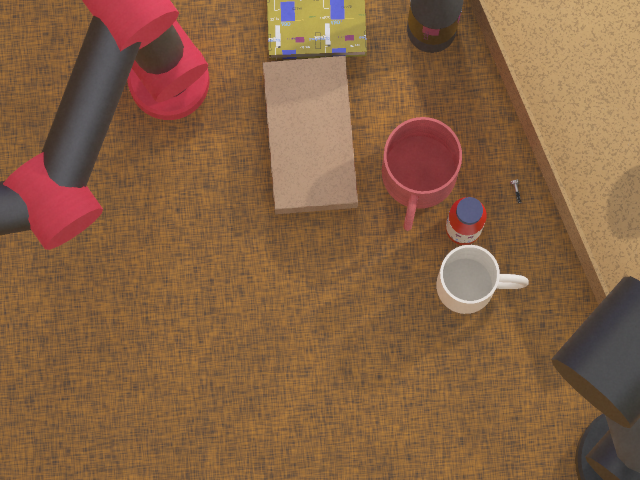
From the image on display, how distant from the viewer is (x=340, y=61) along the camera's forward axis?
2.840 meters

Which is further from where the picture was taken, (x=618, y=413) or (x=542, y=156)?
(x=542, y=156)

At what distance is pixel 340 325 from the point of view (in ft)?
9.263

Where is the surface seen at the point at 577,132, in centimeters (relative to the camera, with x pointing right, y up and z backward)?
(30.8, 12.9, -285.8)

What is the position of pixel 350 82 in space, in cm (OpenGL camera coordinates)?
(3.7, 18.9, -287.1)

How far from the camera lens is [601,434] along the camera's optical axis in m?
2.768

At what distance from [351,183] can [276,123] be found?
0.114m

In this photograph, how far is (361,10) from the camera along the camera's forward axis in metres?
2.861

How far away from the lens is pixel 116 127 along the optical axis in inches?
112.67

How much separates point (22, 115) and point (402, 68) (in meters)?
0.460

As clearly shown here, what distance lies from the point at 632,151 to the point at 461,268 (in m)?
0.250

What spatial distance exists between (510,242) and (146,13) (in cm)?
62.4

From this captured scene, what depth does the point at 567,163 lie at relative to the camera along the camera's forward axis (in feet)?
9.357

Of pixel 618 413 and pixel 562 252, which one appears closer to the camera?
pixel 618 413

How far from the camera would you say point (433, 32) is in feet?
9.121

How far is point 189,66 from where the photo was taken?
2.706m

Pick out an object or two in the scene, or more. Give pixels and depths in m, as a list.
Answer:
- bottle (465, 221): 2.724 m
- mug (421, 164): 2.851 m

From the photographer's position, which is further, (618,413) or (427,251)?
(427,251)
